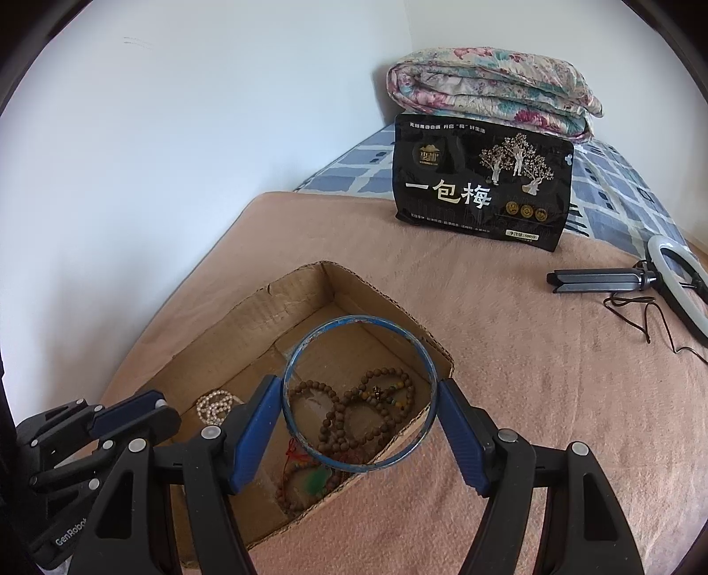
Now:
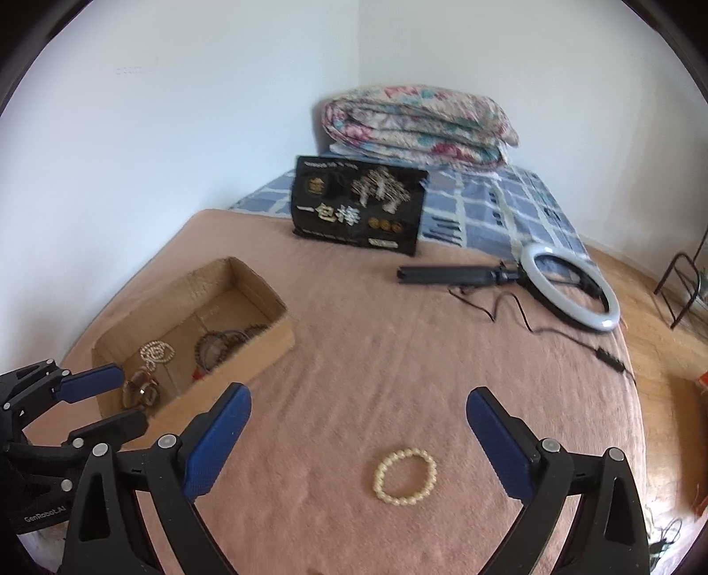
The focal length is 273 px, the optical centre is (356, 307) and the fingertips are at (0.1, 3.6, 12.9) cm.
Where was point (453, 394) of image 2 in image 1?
[624, 446]
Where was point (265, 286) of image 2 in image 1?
[398, 312]
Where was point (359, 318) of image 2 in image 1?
[518, 347]
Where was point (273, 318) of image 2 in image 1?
[415, 365]
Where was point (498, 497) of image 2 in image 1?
out of view
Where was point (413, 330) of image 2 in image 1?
[581, 361]
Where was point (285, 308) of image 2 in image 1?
[447, 357]
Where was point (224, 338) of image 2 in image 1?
[331, 393]
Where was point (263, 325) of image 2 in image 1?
[391, 371]
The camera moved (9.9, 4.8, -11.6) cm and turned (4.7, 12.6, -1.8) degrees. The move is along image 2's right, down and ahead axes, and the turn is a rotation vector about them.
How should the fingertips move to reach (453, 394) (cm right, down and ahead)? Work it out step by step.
Same point in image 1: (624, 446)
Lens distortion: too large to triangulate
Depth by eye ≈ 28.5 cm
Right of the camera ≈ 11.1 cm
Down from the camera ≈ 9.9 cm
From the fingertips = (right, down, depth) - fingertips = (11.1, 9.9, 28.5) - (0.1, 3.6, 12.9) = (11.0, 6.3, 15.6) cm
Between the fingers? no
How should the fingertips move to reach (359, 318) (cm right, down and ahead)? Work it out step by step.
Same point in image 1: (518, 347)
Lens distortion: too large to triangulate
Depth by eye ≈ 36.6 cm
Right of the camera = (x - centre x) × depth / focal length = (359 - 356) × 36.6 / 273 = 0.4 cm
Down from the camera = (y - centre y) × depth / focal length = (318 - 307) × 36.6 / 273 = 1.5 cm
From the fingertips = (right, down, depth) - fingertips = (0.4, 1.5, 36.6) - (0.1, 3.6, 12.9) = (0.3, -2.1, 23.7) cm
Between the fingers? no
